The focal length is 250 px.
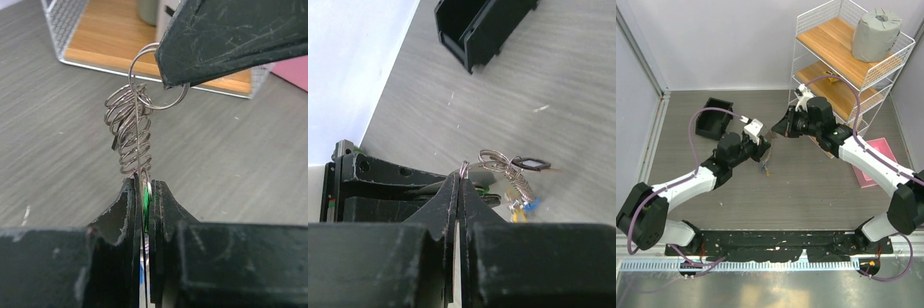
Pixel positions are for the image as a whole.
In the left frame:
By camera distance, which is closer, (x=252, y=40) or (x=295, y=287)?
(x=295, y=287)

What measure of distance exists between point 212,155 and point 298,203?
0.126 meters

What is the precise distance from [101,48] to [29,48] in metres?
0.115

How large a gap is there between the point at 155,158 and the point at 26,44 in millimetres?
280

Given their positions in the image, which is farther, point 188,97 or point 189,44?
point 188,97

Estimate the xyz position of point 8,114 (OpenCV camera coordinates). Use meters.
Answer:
(-0.198, -0.054, 0.339)

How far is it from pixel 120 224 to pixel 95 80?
1.096 feet

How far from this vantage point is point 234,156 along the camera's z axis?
1.133ft

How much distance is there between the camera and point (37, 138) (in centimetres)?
32.8

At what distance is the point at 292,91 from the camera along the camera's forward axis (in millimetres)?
407

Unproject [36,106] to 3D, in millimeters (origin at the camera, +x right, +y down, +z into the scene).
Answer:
(-164, -67, 349)

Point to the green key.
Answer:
[146, 201]

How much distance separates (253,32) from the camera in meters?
0.071

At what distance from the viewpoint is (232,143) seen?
35.4cm

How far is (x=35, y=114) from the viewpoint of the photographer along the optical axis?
34.3 centimetres

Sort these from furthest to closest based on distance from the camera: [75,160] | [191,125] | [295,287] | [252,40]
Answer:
1. [191,125]
2. [75,160]
3. [252,40]
4. [295,287]

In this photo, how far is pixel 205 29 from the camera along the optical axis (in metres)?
0.074

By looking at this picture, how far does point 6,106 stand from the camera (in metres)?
0.344
